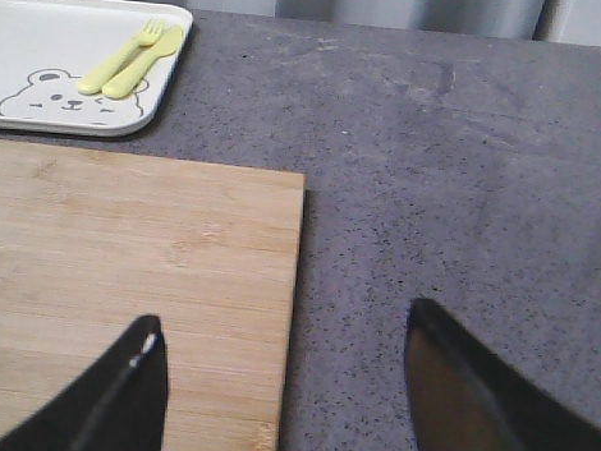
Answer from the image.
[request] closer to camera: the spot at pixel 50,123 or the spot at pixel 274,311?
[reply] The spot at pixel 274,311
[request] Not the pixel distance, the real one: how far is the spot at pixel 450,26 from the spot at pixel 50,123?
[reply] 46.8 cm
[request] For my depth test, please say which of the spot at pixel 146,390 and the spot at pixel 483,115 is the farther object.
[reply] The spot at pixel 483,115
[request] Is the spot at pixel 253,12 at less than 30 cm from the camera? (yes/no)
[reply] No
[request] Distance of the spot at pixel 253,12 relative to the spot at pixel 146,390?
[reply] 69.1 cm
